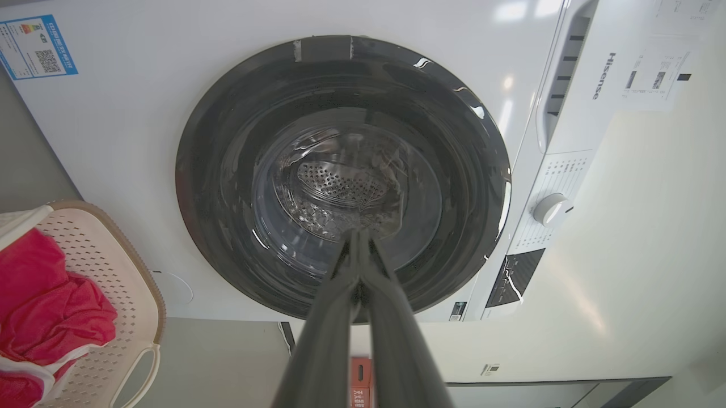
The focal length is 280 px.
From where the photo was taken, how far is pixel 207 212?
0.486 m

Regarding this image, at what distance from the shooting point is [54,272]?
43.0 cm

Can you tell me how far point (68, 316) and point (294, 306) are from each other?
0.375 m

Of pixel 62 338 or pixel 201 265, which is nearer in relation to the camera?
pixel 62 338

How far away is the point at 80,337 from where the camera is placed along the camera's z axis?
43.1 centimetres

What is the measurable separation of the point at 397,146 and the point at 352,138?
0.241ft

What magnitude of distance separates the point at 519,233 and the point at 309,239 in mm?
437

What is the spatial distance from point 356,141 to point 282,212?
0.704ft

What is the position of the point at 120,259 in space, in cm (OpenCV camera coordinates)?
(-43.5, 7.9, 48.1)

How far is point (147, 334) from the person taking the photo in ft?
1.753

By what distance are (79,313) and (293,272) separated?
366 millimetres

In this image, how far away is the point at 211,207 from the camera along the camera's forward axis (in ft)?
1.585

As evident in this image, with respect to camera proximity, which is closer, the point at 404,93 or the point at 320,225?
the point at 404,93

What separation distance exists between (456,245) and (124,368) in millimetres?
650

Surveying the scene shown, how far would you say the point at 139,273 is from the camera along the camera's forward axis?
504mm

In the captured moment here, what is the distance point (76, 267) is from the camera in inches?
18.62

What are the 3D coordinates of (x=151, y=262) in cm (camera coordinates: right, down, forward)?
(-47.0, 10.4, 60.3)

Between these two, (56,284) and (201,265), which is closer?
(56,284)

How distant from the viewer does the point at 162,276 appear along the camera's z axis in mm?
623

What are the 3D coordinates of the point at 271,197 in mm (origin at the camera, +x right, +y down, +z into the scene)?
(-173, -34, 527)

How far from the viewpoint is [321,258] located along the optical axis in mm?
608
